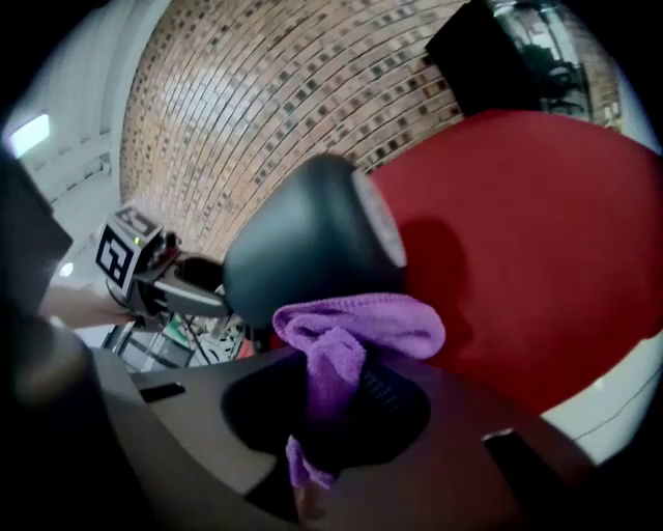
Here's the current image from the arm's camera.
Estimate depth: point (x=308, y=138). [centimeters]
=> About 60.3cm
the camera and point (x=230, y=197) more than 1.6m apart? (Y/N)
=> N
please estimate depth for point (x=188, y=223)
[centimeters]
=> About 102.0cm
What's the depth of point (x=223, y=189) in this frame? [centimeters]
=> About 80.9cm
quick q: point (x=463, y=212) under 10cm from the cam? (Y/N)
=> N
